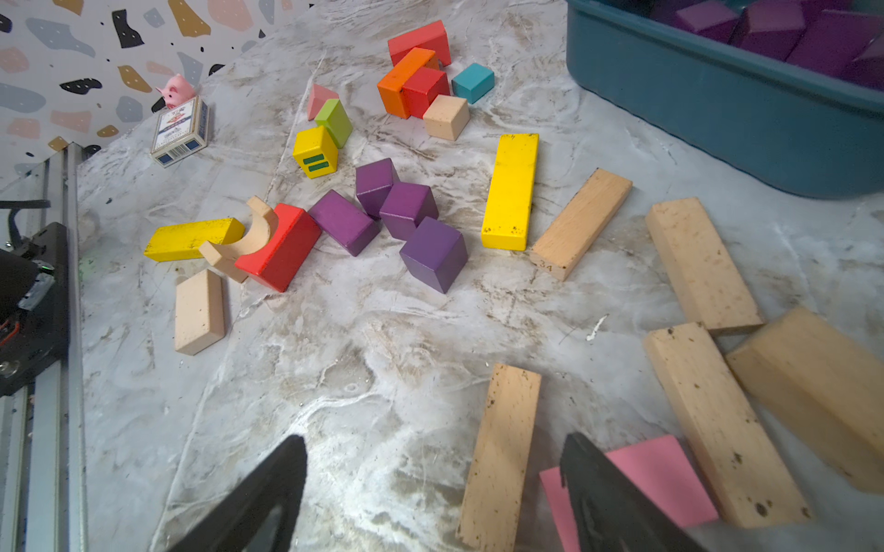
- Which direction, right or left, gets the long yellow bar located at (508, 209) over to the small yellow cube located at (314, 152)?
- Left.
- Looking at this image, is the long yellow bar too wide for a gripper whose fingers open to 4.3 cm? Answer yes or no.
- No.
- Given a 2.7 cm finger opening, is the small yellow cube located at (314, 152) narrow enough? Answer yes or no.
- No.
